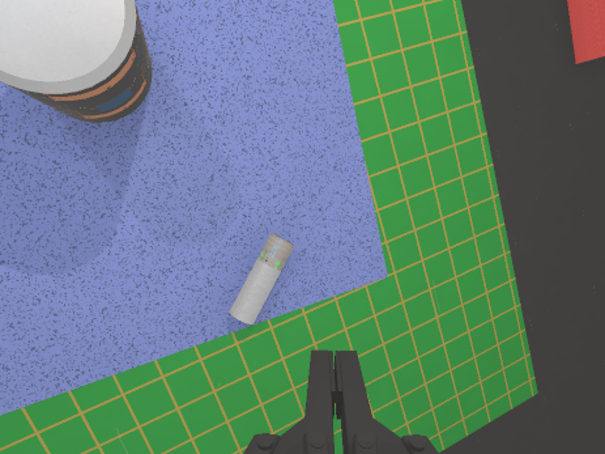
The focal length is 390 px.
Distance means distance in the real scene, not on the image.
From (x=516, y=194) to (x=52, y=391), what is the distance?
4.842 feet

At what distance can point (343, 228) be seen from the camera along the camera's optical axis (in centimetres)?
33.4

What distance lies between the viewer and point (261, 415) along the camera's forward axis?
0.335m

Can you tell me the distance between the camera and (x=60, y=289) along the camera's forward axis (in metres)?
0.278

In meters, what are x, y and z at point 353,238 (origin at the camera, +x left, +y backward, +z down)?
(-0.045, -0.339, 0.010)

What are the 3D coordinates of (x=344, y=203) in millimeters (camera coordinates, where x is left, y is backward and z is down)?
(-36, -332, -20)

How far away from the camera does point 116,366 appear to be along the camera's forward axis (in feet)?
0.970

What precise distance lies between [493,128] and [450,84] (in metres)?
1.127

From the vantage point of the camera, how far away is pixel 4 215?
0.864 ft

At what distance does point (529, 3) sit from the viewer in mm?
1303

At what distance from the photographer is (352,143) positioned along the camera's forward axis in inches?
12.88

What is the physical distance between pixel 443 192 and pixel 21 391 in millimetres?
368

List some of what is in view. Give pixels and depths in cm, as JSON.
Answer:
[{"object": "can", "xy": [42, 12], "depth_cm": 16.4}, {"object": "battery", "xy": [261, 279], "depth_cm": 29.8}]

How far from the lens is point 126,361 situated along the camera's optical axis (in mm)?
297
